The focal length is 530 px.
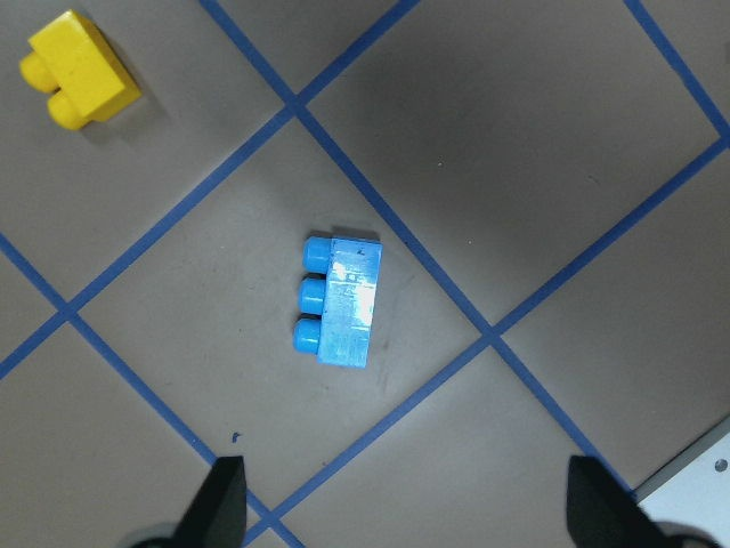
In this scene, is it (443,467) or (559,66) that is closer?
(559,66)

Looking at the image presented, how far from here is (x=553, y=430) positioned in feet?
1.45

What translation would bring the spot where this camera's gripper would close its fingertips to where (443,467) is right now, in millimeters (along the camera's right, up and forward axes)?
(51, -103, 283)

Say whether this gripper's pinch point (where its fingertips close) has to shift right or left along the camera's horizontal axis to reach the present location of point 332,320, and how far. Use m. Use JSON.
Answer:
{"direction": "left", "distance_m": 0.038}

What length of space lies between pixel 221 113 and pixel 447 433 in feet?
1.02

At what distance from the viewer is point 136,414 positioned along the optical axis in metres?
0.43

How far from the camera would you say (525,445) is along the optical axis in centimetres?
44.2

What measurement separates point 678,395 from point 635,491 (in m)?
0.09

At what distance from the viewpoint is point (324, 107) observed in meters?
0.40

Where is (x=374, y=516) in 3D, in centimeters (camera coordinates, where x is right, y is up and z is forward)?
(0.6, -20.4, 44.8)

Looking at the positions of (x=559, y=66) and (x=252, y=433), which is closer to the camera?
(x=559, y=66)

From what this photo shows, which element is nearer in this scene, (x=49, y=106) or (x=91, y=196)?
(x=49, y=106)

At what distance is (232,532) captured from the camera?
13.2cm

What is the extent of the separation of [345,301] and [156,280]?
15.2 centimetres

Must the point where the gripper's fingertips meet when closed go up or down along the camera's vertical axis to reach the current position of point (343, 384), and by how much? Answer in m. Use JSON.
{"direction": "down", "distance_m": 0.030}

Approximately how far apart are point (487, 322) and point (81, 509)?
1.217 feet

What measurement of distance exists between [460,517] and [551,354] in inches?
6.29

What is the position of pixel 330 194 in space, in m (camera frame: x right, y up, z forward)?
(-0.029, 0.063, 0.408)

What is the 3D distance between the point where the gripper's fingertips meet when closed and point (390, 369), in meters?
0.27

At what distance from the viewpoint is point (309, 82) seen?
39.5cm

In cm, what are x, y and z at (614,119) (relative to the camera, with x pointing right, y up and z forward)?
(18.9, 12.0, 40.5)

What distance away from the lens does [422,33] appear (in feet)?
1.29

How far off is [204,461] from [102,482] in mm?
87

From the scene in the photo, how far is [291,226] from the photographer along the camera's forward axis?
41.1 cm

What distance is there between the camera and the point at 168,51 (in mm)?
389
